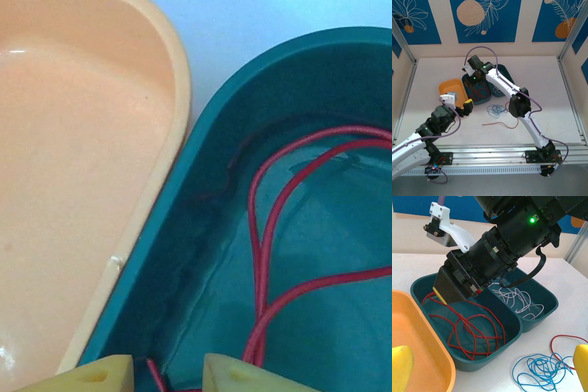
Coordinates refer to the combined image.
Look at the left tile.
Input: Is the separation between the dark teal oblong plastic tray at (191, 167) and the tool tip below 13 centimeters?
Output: Yes.
